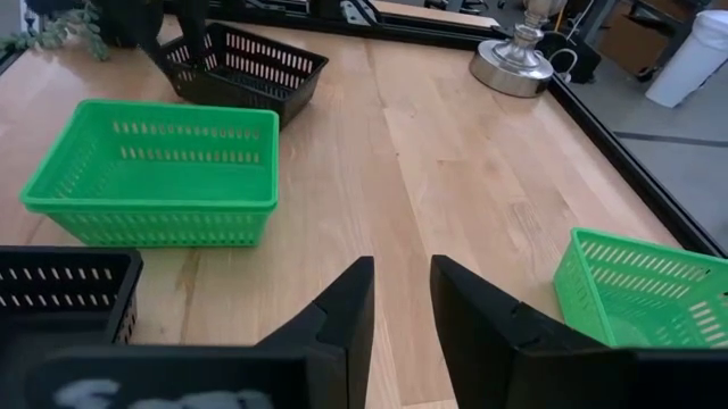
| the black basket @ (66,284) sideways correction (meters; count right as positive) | -0.186 |
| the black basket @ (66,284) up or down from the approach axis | down |
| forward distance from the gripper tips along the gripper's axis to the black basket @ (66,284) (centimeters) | 8.7 |
